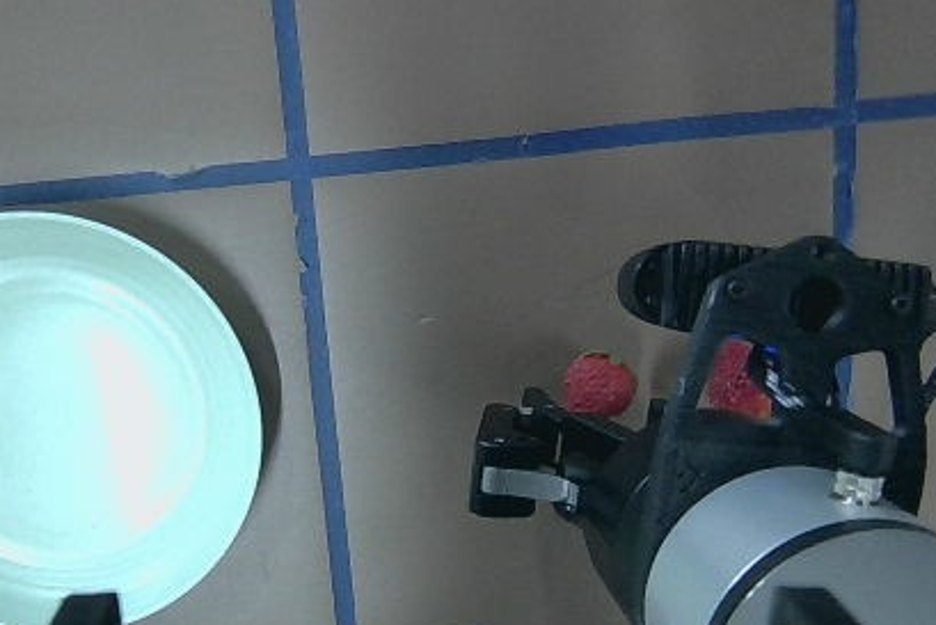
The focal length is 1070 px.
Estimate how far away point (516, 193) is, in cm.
47.5
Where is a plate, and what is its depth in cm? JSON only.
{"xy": [40, 399], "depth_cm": 49.3}
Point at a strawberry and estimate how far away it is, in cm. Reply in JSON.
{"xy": [600, 385], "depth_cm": 47.6}
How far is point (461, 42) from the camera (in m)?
0.460
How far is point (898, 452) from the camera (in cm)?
26.7
